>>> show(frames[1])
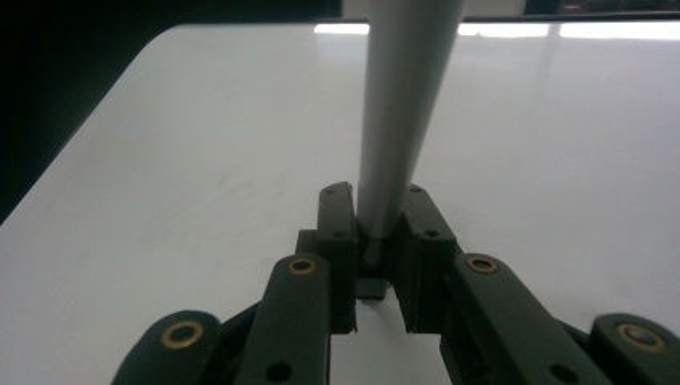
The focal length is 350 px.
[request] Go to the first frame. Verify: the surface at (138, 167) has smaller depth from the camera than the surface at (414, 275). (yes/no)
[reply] no
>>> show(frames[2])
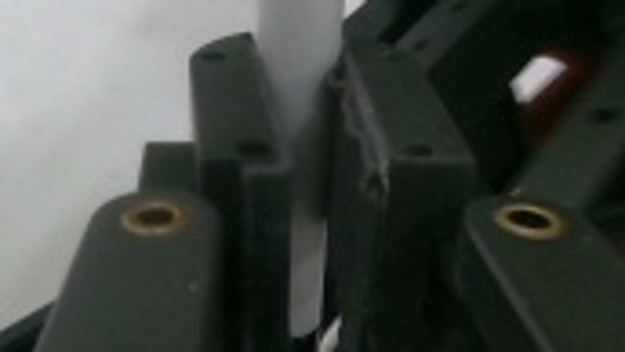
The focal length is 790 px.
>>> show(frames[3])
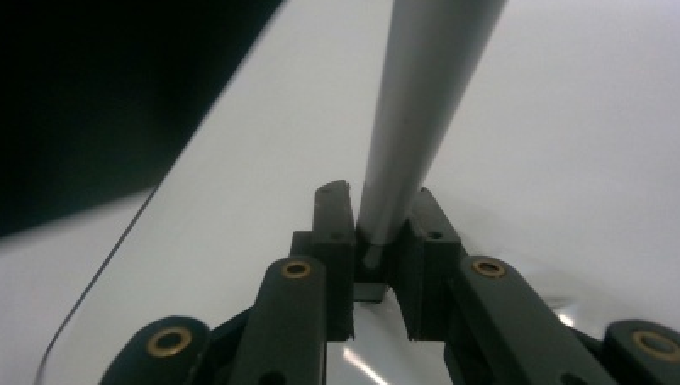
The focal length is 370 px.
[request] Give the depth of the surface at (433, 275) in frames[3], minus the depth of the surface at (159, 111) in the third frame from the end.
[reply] -0.166 m
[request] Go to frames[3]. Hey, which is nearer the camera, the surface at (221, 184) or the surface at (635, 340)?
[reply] the surface at (635, 340)
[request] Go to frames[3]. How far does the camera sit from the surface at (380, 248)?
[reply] 0.091 m
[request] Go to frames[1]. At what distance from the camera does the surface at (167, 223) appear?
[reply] 0.180 m
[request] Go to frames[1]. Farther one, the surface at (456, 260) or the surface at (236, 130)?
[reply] the surface at (236, 130)
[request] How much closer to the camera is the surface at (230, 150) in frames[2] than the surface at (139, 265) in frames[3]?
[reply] 0.113 m
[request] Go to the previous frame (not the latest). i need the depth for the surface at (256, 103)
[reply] 0.097 m
